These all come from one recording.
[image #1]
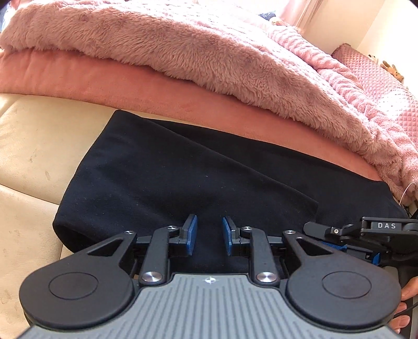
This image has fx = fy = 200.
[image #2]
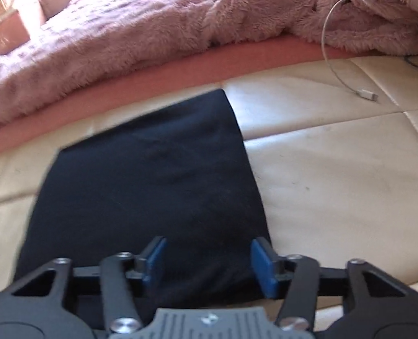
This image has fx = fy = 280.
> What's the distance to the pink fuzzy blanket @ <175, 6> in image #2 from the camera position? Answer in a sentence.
The z-distance from the camera to the pink fuzzy blanket @ <175, 6> in image #2 is 44.6cm.
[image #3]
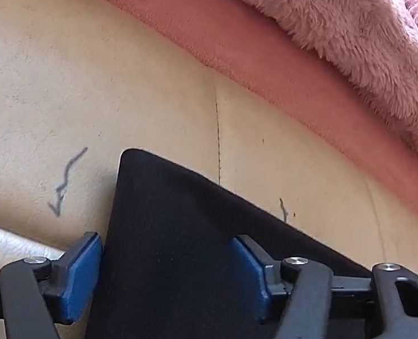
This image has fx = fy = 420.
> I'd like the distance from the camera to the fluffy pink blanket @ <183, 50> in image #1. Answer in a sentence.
Seen from the camera, the fluffy pink blanket @ <183, 50> in image #1 lies at a depth of 24.6cm.
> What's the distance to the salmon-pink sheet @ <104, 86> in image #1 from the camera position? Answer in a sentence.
The salmon-pink sheet @ <104, 86> in image #1 lies at roughly 23.7cm from the camera.
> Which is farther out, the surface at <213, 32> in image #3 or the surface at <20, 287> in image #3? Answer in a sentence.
Of the surface at <213, 32> in image #3 and the surface at <20, 287> in image #3, the one farther from the camera is the surface at <213, 32> in image #3.
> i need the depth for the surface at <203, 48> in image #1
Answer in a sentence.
From the look of it, the surface at <203, 48> in image #1 is 25.0cm from the camera.
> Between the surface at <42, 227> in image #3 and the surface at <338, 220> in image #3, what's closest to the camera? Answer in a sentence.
Looking at the surface at <42, 227> in image #3 and the surface at <338, 220> in image #3, the camera sits closer to the surface at <42, 227> in image #3.
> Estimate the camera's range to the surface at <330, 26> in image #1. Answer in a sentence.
Measured from the camera, the surface at <330, 26> in image #1 is 144.6cm away.
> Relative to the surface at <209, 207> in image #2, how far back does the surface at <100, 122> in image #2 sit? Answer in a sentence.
Along the optical axis, the surface at <100, 122> in image #2 is offset behind the surface at <209, 207> in image #2 by 22.5cm.
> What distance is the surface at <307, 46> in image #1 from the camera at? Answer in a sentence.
The distance from the camera to the surface at <307, 46> in image #1 is 113.4cm.
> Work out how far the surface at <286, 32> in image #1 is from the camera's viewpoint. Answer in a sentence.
The z-distance from the camera to the surface at <286, 32> in image #1 is 126.2cm.
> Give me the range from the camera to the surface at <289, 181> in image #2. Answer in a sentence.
The estimated depth of the surface at <289, 181> in image #2 from the camera is 24.2cm.
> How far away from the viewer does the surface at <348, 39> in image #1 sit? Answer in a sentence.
The distance between the lens and the surface at <348, 39> in image #1 is 151.3cm.
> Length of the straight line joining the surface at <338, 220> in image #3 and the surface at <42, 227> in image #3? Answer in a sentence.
distance from the surface at <338, 220> in image #3 to the surface at <42, 227> in image #3 is roughly 24.8cm
